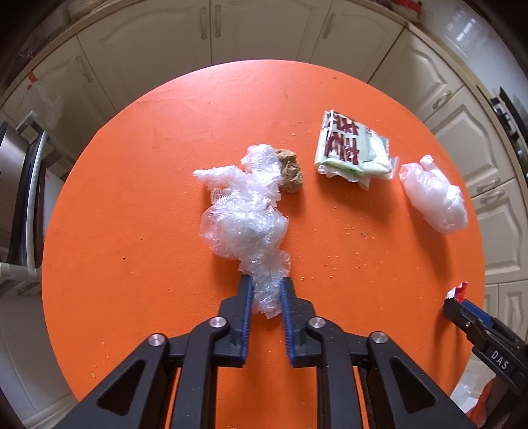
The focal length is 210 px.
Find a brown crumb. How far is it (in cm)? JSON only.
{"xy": [290, 170], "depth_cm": 13.5}
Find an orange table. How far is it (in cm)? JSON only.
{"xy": [131, 205], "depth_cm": 13.2}
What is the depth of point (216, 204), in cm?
11.8
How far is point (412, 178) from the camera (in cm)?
15.0
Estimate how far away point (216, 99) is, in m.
0.162
